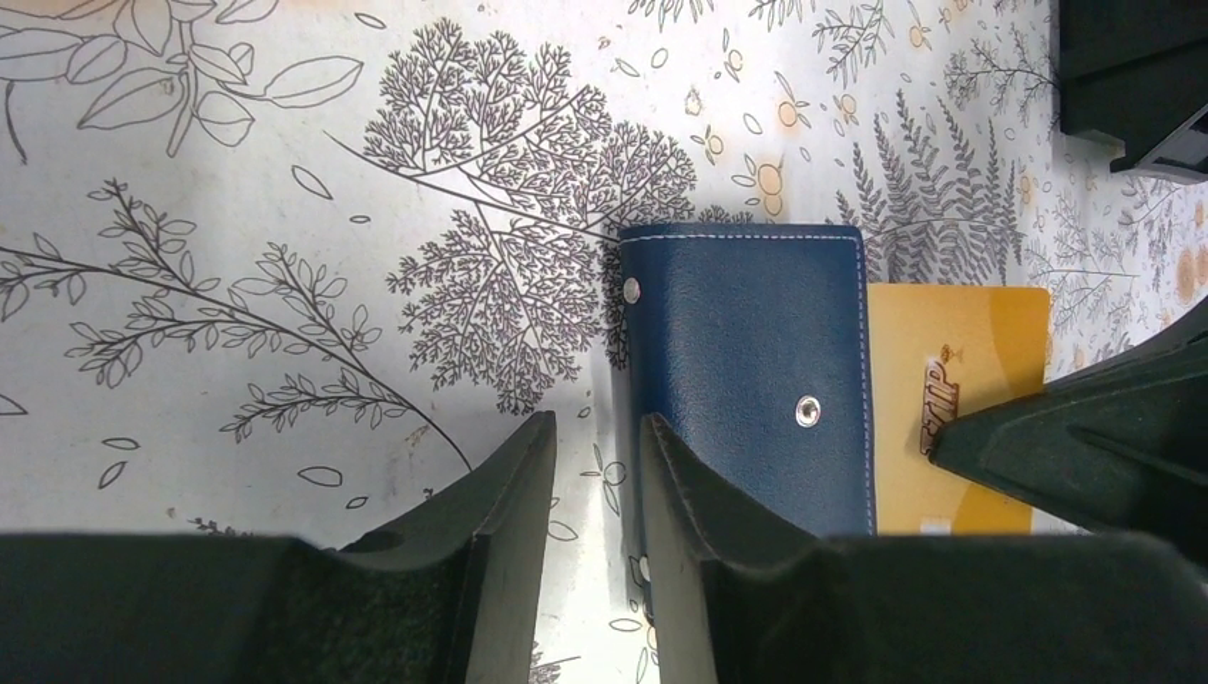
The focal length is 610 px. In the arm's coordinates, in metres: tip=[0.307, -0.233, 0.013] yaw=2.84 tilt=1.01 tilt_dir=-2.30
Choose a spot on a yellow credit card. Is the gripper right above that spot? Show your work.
Yellow credit card: pixel (957, 335)
Spot straight below the gripper: (577, 421)
Offset right in the picture ~ 0.102 m
Offset up in the picture ~ 0.023 m
Picture right, in the arm's axes = (cos(yaw), sin(yaw)) = (cos(2.84), sin(2.84)) = (-0.955, 0.297)
Picture up, in the arm's axes = (-sin(yaw), cos(yaw)) = (-0.297, -0.955)
Move = offset right * picture right + offset up * picture up = 0.102 * (-0.955, 0.297) + 0.023 * (-0.297, -0.955) = (-0.104, 0.008) m
Goal = tip + move = (0.307, -0.233) + (-0.104, 0.008) = (0.203, -0.225) m
Distance to move = sqrt((-0.104)**2 + 0.008**2) = 0.104 m
Lined up (within 0.02 m)? 0.104 >= 0.02, so no
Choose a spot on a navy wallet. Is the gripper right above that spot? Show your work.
Navy wallet: pixel (744, 292)
Spot straight below the gripper: (577, 421)
Offset right in the picture ~ 0.037 m
Offset up in the picture ~ 0.033 m
Picture right, in the arm's axes = (cos(yaw), sin(yaw)) = (cos(2.84), sin(2.84)) = (-0.955, 0.297)
Picture up, in the arm's axes = (-sin(yaw), cos(yaw)) = (-0.297, -0.955)
Move = offset right * picture right + offset up * picture up = 0.037 * (-0.955, 0.297) + 0.033 * (-0.297, -0.955) = (-0.045, -0.021) m
Goal = tip + move = (0.307, -0.233) + (-0.045, -0.021) = (0.262, -0.254) m
Distance to move = sqrt((-0.045)**2 + (-0.021)**2) = 0.050 m
Lined up (within 0.02 m)? 0.050 >= 0.02, so no
